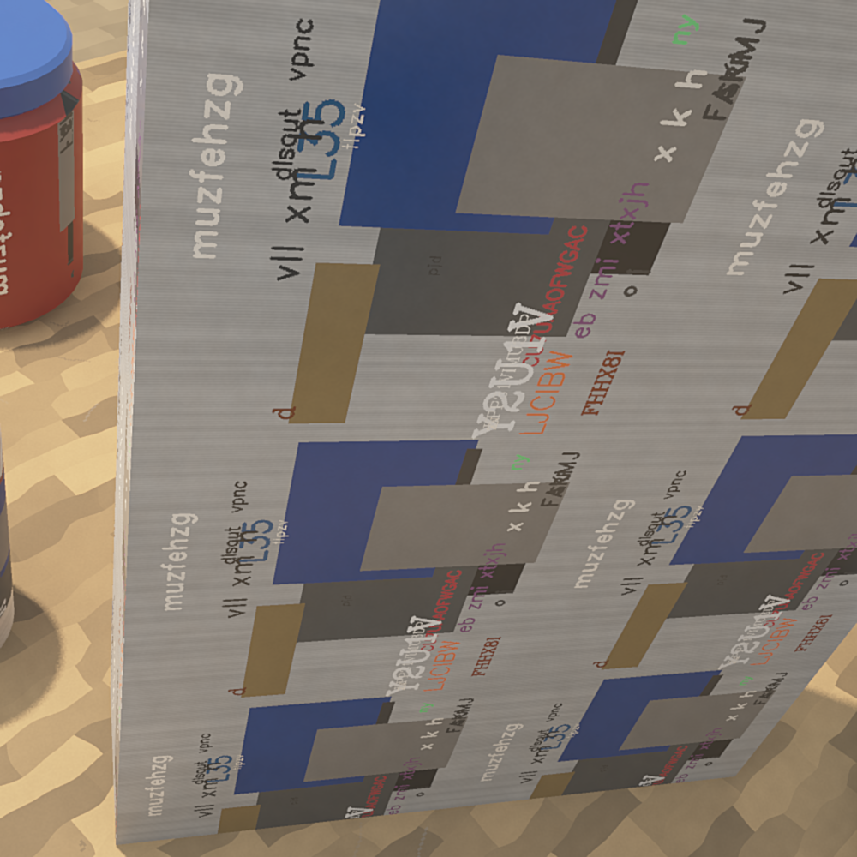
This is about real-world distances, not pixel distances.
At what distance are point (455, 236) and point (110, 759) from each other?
0.22 meters

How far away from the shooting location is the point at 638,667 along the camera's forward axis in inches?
12.49

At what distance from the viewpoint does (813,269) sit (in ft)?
0.72

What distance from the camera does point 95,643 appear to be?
1.224 ft

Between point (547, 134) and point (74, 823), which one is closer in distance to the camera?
point (547, 134)

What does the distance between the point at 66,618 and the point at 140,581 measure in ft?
0.48

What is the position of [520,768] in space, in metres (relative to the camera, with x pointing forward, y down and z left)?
(0.348, 0.101, -0.027)

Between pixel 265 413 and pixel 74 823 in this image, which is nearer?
pixel 265 413

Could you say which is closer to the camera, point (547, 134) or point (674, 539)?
point (547, 134)

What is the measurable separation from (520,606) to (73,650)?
6.42 inches

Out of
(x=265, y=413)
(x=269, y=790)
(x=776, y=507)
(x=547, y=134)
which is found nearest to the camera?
(x=547, y=134)

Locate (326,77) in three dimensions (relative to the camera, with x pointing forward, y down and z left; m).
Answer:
(0.168, -0.051, 0.015)

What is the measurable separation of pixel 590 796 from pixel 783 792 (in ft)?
0.22

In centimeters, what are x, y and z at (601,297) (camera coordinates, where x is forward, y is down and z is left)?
(21.2, -2.4, -3.1)

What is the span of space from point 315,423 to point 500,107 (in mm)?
72

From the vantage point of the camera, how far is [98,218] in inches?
20.62

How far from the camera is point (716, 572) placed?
0.952 feet

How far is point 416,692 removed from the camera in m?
0.30

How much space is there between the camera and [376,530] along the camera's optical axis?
248 mm

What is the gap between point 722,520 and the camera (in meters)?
0.27

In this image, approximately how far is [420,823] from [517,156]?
23.4cm

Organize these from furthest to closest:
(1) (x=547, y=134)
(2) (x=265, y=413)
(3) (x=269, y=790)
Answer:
(3) (x=269, y=790)
(2) (x=265, y=413)
(1) (x=547, y=134)

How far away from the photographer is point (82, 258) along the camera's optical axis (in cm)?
48.3
